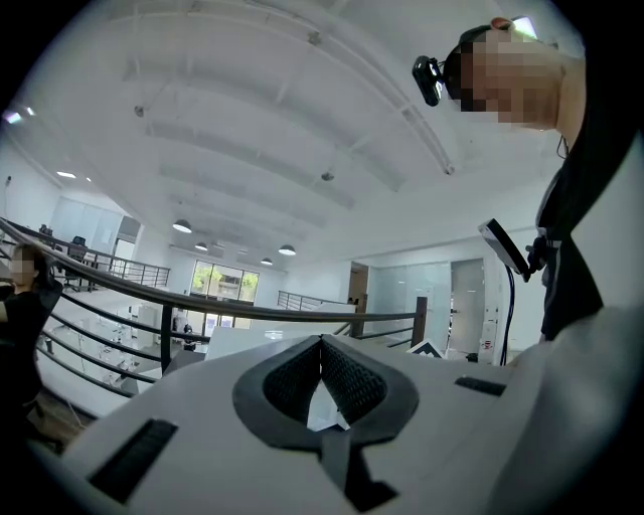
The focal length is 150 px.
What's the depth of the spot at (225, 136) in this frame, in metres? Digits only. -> 2.32
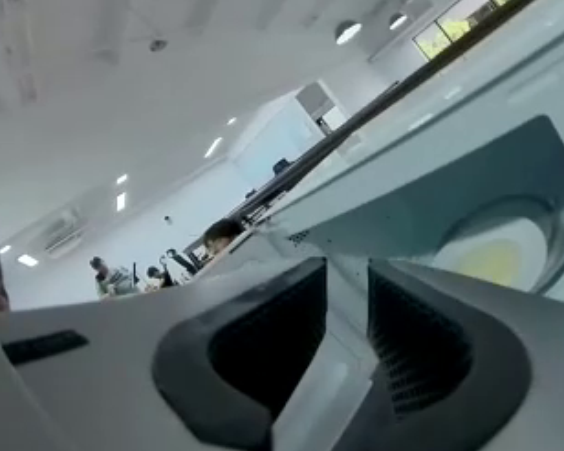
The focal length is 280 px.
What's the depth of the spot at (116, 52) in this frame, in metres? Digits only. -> 3.22
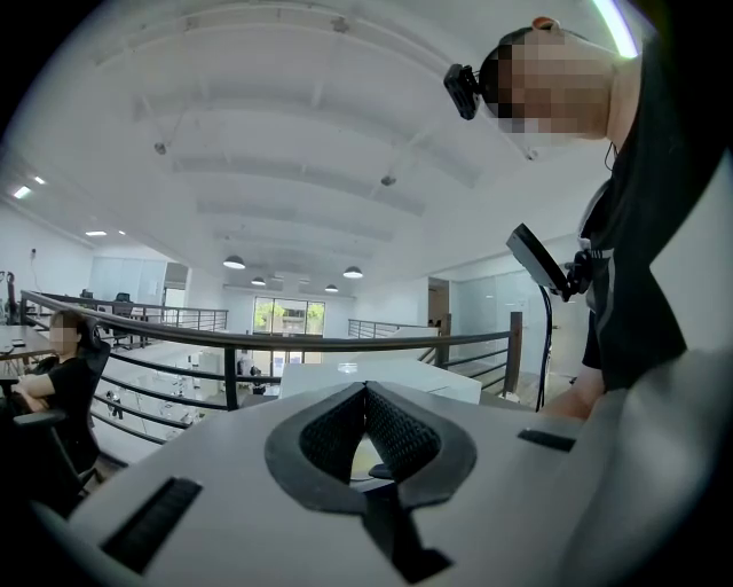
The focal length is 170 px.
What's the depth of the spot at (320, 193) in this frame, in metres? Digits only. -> 3.49
